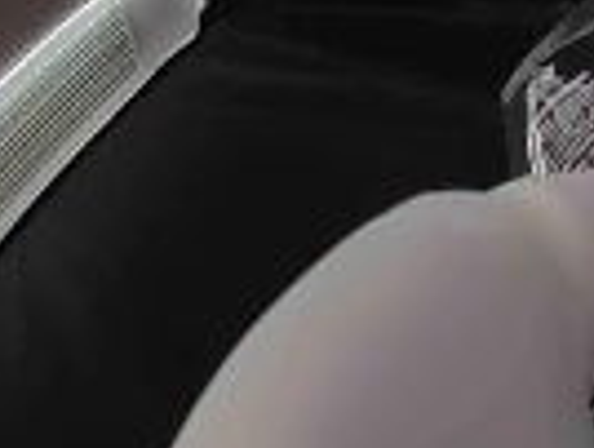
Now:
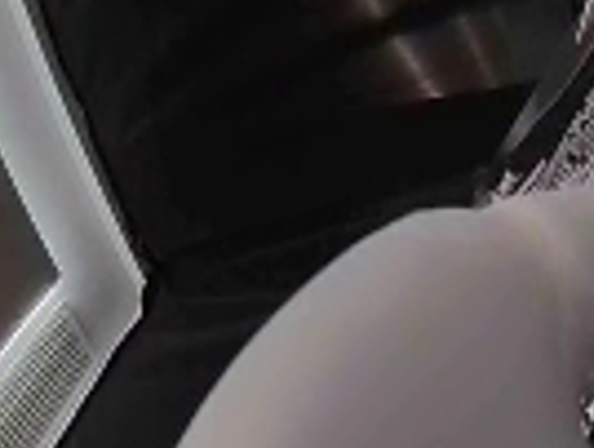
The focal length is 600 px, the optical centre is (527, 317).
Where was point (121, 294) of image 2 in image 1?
[180, 9]
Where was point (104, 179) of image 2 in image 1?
out of view
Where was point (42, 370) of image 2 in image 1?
[85, 65]
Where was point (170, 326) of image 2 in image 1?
[222, 56]
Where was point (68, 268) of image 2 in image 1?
out of view
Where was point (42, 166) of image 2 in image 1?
out of view
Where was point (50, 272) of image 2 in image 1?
out of view
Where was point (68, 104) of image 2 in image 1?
out of view
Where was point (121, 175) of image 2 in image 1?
out of view
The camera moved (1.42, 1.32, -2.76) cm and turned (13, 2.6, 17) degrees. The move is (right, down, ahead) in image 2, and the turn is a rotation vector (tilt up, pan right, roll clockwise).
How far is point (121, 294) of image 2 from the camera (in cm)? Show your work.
Same point in image 1: (180, 9)
Lens distortion: too large to triangulate
Estimated depth ≈ 138.6 cm
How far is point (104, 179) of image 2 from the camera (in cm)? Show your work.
Same point in image 1: out of view, so can't triangulate
Estimated depth ≈ 132.8 cm
